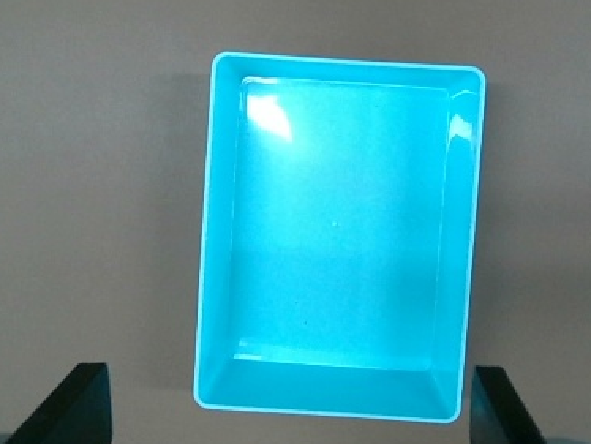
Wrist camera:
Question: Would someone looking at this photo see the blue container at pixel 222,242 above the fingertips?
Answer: Yes.

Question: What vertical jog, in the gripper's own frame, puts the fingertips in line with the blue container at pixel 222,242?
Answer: Go 4.8 cm down.

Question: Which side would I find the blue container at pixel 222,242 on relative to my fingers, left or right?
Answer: Left.

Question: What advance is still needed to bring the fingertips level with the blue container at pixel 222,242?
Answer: That'd be 43.5 cm.

